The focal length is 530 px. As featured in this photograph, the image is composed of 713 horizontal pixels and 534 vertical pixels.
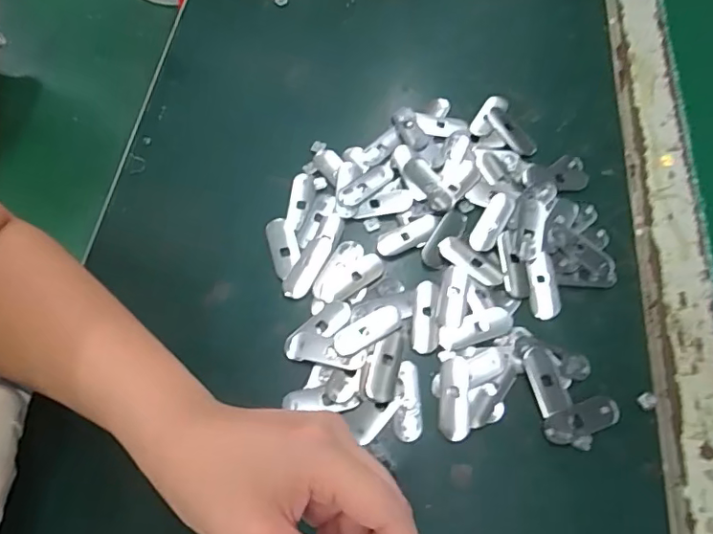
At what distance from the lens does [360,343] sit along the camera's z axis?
1.159 feet

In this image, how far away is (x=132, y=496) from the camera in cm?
31.5

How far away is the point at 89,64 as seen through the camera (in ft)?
4.389

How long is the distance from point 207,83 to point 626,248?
1.196 feet

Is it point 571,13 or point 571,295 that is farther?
point 571,13

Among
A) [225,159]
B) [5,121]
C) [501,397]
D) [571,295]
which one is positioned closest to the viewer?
[501,397]

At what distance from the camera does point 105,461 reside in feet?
1.049

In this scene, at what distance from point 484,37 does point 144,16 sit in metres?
1.246

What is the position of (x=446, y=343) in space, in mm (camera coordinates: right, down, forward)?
(60, 51, 359)

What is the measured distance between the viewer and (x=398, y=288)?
0.376 metres

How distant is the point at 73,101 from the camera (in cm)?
132.1

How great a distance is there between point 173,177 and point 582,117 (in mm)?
341

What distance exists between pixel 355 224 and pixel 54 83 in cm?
127.6

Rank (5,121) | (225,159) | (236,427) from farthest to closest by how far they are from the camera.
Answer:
1. (5,121)
2. (225,159)
3. (236,427)

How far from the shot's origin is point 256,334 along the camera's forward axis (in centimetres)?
36.1

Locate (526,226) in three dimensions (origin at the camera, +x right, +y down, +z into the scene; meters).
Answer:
(0.125, -0.030, 0.394)

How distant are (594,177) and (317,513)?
1.085 feet

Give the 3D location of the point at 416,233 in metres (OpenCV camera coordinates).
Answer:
(0.044, -0.025, 0.395)

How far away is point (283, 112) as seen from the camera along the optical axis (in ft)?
1.490

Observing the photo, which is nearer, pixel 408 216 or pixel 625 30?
pixel 408 216

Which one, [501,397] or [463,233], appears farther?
[463,233]

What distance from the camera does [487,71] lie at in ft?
1.530

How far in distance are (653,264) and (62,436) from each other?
1.350 ft
